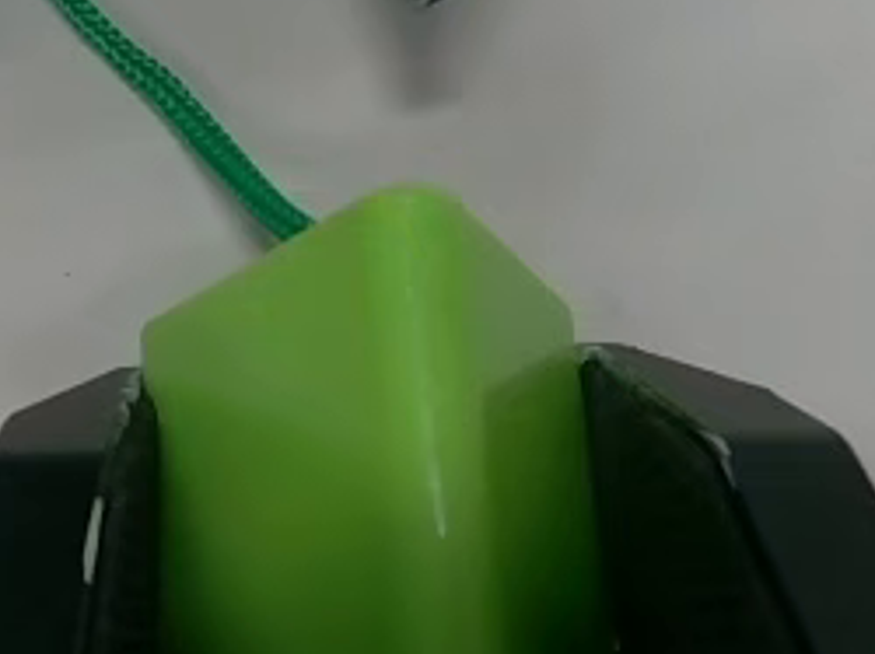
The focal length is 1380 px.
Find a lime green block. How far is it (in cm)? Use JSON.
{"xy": [365, 400], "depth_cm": 8.1}
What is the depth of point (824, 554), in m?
0.07
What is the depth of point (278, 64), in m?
0.12
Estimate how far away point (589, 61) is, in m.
0.12
